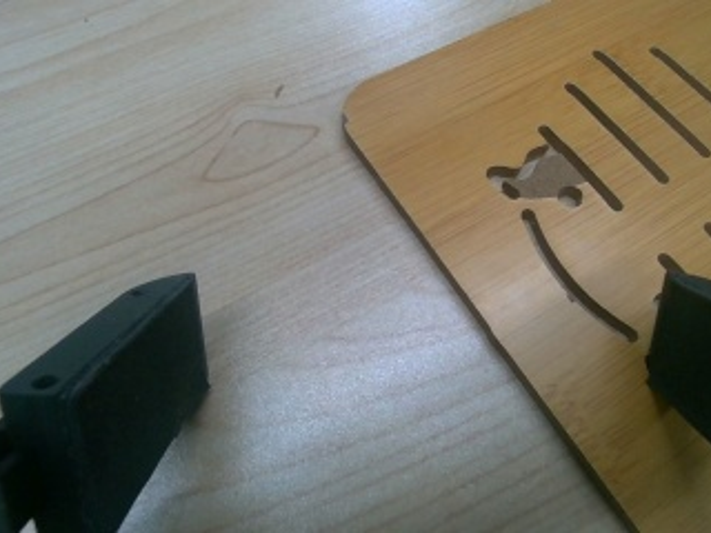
The distance from the camera to point (403, 398) is 3.8 inches.
The distance from the camera to point (403, 440) is 3.6 inches.
The distance from the camera to point (492, 500) is 3.5 inches.
The distance from the camera to point (594, 105) is 4.8 inches.
The distance from the camera to point (589, 101) is 4.8 inches.
